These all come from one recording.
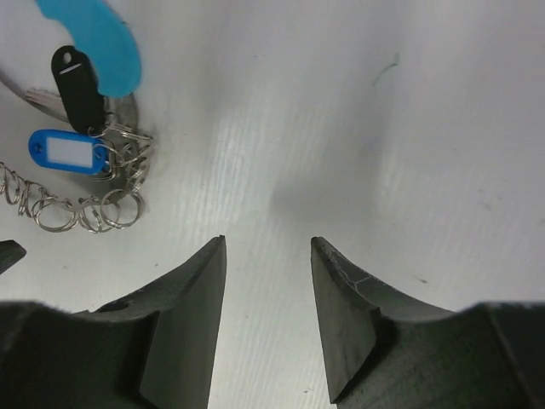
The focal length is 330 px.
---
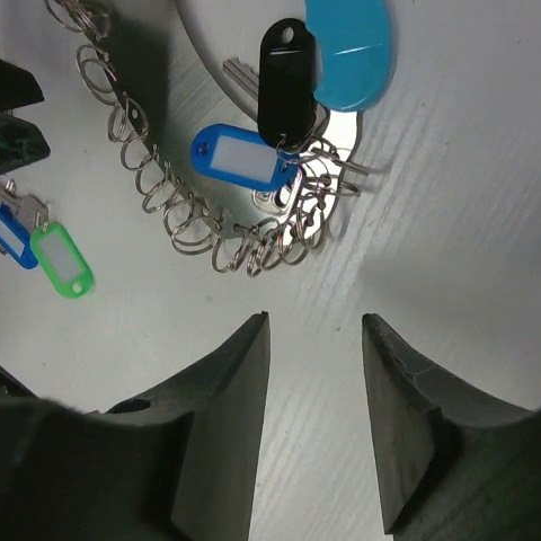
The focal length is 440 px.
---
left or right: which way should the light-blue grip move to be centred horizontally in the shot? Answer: Left
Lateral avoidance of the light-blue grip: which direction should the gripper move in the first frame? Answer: Right
